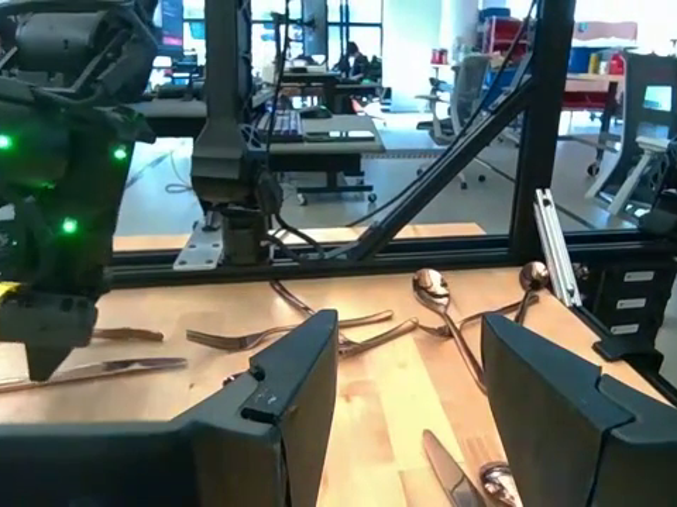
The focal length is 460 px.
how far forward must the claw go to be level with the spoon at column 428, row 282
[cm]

38.4 centimeters

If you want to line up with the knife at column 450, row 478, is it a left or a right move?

Right

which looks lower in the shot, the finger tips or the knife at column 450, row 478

The knife at column 450, row 478

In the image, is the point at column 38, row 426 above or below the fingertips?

Below

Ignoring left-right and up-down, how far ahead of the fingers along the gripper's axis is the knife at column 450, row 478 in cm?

13.4 centimeters

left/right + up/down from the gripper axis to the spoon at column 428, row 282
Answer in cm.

4.6 centimeters right / 14.8 centimeters down

